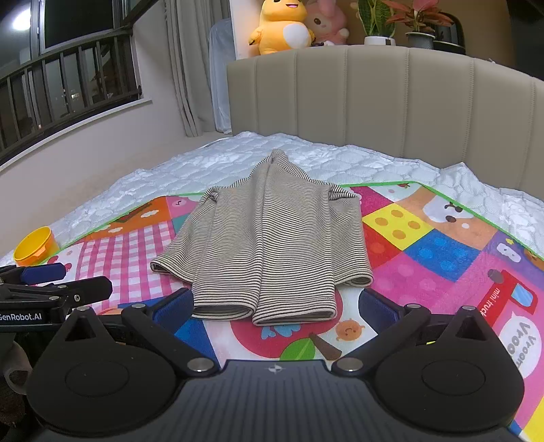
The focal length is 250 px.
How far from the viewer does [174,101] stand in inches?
58.80

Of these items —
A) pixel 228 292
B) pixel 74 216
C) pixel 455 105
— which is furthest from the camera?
pixel 74 216

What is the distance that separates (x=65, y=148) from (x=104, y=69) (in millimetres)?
568

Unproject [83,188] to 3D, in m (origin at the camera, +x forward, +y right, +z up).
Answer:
(1.197, -1.165, 0.252)

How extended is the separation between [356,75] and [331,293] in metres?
0.636

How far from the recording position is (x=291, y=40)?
0.833 metres

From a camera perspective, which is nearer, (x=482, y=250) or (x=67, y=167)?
(x=482, y=250)

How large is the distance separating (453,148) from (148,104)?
1.679 m

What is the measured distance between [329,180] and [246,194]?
0.674 ft

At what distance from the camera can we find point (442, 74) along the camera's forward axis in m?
0.447

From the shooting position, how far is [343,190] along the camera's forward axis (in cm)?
44.5

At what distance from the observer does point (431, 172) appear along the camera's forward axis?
547mm

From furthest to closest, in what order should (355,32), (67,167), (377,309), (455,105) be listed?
(67,167)
(355,32)
(455,105)
(377,309)

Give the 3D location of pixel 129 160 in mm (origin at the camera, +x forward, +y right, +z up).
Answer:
(1396, -938, 444)

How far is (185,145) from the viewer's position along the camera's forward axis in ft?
4.798

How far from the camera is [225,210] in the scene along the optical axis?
420 millimetres

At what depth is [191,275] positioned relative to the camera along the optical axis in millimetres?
317

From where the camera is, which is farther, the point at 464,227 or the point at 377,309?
the point at 464,227

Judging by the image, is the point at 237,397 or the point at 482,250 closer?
the point at 237,397

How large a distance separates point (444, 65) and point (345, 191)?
457 millimetres

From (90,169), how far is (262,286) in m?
1.534

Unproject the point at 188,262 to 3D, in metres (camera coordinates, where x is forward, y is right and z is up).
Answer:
(0.337, -0.121, -0.045)

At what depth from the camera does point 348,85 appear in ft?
2.078
